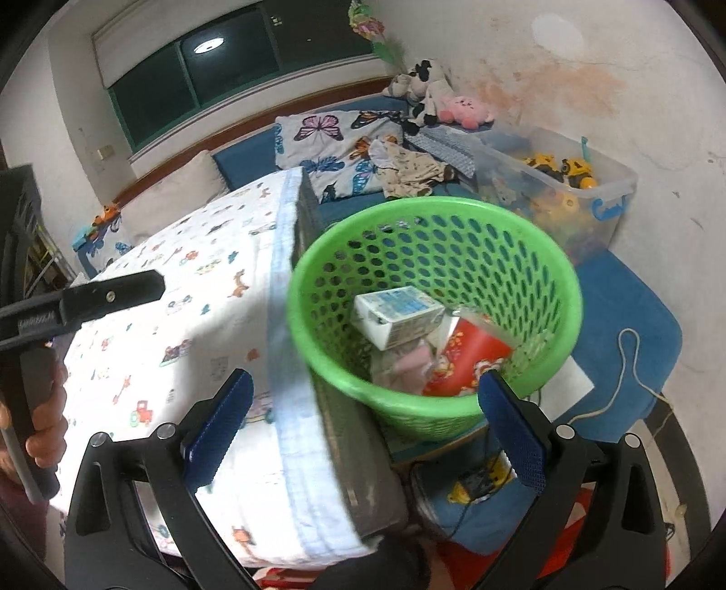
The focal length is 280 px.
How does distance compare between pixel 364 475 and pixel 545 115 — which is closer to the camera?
pixel 364 475

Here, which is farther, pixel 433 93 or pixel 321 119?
pixel 321 119

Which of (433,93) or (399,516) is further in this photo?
(433,93)

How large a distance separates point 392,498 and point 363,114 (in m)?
1.355

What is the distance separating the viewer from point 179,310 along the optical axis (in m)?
0.310

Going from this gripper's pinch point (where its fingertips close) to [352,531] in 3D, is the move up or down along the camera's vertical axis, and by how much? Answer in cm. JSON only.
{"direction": "down", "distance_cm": 10.4}

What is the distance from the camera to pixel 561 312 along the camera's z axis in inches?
7.66

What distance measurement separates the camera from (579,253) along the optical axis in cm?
53.0

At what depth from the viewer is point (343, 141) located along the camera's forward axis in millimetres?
1097

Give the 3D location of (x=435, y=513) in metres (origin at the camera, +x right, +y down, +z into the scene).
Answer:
(0.114, 0.359, 0.340)

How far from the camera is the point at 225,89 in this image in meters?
1.464

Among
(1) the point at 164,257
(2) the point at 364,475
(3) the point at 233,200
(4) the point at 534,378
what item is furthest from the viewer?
(3) the point at 233,200

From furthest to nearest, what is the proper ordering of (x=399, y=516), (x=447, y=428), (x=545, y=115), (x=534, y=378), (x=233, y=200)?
(x=545, y=115) > (x=233, y=200) > (x=399, y=516) > (x=447, y=428) > (x=534, y=378)

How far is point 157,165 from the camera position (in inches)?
59.83

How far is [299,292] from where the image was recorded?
0.251m

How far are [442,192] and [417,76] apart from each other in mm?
609

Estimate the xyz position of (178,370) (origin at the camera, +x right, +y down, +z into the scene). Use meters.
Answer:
(-0.196, 0.081, 0.238)

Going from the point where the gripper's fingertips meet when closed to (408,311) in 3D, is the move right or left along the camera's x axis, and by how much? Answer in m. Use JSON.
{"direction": "right", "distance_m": 0.051}

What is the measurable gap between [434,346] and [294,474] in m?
0.265

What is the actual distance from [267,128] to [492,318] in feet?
4.357

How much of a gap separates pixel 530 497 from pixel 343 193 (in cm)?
112.8

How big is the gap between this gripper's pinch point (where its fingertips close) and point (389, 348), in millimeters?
222

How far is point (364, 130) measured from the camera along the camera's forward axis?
109.6 cm

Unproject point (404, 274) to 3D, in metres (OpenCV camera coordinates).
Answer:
(0.056, -0.026, 0.394)

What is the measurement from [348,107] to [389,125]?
9.25 inches

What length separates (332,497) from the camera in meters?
0.136

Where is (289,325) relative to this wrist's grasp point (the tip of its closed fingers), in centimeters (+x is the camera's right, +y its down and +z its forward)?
(-6.4, -0.9, 9.6)
